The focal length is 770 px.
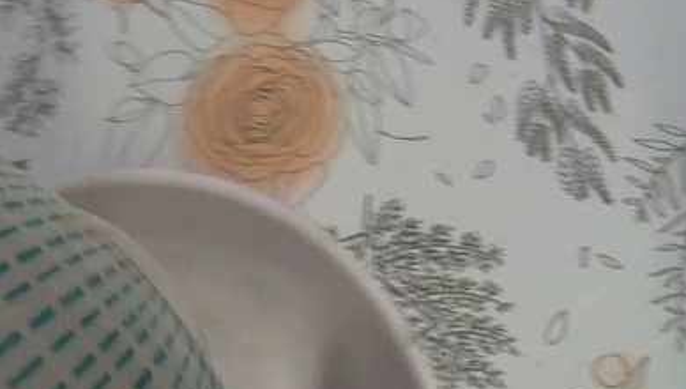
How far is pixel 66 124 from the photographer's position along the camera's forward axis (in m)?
0.19

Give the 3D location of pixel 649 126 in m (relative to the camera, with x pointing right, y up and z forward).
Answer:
(0.072, 0.016, 0.196)

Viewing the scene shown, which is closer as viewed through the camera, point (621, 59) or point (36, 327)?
point (36, 327)

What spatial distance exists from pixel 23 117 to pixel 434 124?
107 mm

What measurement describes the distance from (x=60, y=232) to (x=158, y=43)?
13.7 centimetres

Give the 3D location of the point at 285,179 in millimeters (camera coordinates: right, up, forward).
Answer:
(-15, 4, 191)

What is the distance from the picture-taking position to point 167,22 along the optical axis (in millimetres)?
201

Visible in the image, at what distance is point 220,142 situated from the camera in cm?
19.3

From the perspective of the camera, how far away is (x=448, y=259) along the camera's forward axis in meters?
0.19

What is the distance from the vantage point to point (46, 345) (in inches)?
2.25

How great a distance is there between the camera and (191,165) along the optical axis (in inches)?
7.54

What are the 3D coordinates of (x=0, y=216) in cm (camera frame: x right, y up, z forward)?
(-3.1, -0.2, 6.5)

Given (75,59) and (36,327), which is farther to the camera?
(75,59)

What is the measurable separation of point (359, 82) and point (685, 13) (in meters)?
0.08

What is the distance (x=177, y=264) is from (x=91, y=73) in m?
0.06

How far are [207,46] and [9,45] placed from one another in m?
0.06

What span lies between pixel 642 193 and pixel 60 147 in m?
0.14

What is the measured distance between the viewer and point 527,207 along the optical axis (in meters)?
0.19

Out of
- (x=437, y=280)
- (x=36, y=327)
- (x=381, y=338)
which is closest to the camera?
(x=36, y=327)

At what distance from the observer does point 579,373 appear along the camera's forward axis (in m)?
0.18

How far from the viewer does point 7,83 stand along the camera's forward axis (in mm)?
196

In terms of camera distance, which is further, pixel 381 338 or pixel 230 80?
pixel 230 80

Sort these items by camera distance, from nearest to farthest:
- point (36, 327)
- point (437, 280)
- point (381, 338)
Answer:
point (36, 327)
point (381, 338)
point (437, 280)
